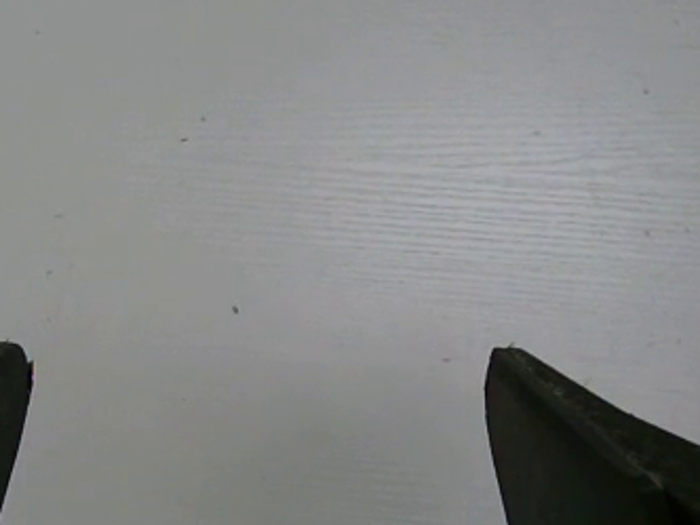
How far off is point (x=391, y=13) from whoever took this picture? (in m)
0.443 m
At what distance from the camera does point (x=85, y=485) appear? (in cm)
41.3 cm
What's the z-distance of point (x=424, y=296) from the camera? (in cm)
41.9 cm
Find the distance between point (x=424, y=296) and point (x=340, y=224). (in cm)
5.6 cm
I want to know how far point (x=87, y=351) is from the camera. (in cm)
42.4 cm
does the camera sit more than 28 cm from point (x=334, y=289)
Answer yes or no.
yes
